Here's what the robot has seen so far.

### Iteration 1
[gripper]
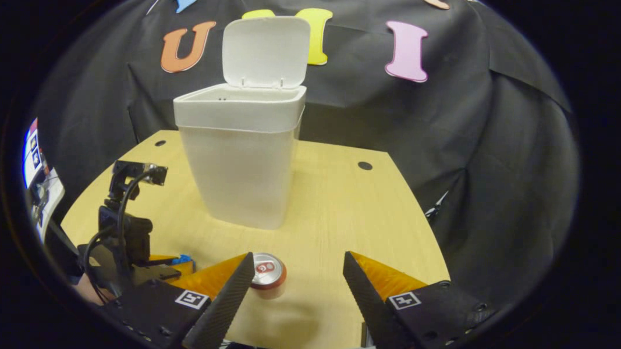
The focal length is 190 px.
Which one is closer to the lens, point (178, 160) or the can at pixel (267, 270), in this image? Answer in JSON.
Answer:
{"estimate": "can at pixel (267, 270)"}
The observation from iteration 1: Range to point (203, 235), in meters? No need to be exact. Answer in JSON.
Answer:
{"estimate_m": 0.32}

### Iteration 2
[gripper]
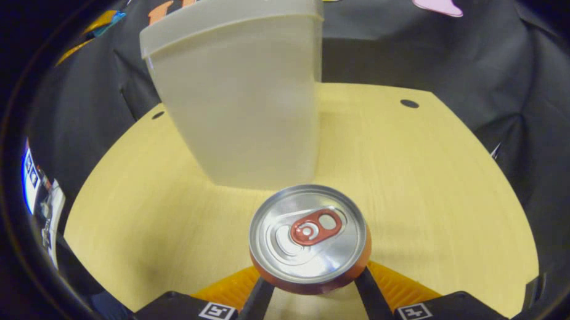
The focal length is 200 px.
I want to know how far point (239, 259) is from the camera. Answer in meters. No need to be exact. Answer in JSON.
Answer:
{"estimate_m": 0.20}
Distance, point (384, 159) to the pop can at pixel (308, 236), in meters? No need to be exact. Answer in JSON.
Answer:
{"estimate_m": 0.26}
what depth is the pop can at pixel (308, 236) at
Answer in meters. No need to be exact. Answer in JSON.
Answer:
{"estimate_m": 0.09}
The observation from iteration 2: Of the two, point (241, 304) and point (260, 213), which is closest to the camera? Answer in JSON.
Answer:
{"estimate": "point (241, 304)"}
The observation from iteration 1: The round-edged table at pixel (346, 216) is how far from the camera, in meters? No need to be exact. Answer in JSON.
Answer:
{"estimate_m": 0.43}

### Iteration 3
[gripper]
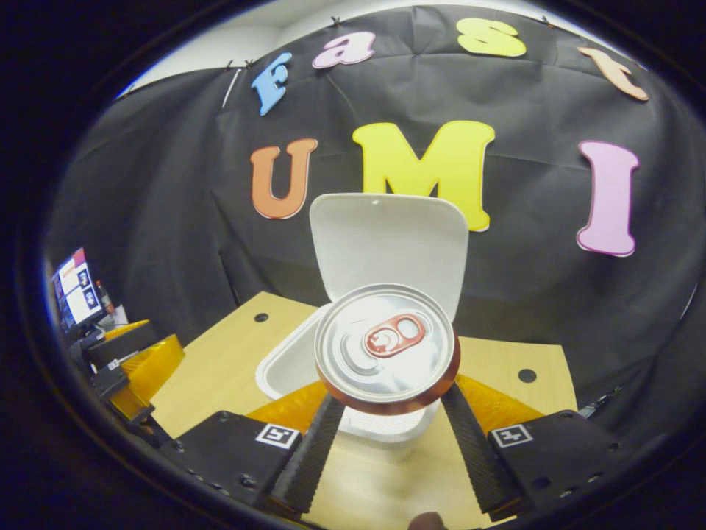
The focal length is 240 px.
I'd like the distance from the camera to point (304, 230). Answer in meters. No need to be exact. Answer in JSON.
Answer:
{"estimate_m": 0.72}
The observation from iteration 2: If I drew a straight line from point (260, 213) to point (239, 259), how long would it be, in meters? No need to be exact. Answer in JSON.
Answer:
{"estimate_m": 0.14}
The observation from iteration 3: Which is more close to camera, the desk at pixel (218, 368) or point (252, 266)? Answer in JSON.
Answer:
{"estimate": "desk at pixel (218, 368)"}
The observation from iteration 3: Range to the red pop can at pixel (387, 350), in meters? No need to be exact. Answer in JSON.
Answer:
{"estimate_m": 0.10}
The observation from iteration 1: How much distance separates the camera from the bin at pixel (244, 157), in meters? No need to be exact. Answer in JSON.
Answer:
{"estimate_m": 0.26}
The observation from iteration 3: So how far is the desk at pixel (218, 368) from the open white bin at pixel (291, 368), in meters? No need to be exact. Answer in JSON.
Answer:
{"estimate_m": 0.44}
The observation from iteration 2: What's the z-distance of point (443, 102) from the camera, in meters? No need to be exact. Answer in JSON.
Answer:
{"estimate_m": 0.49}
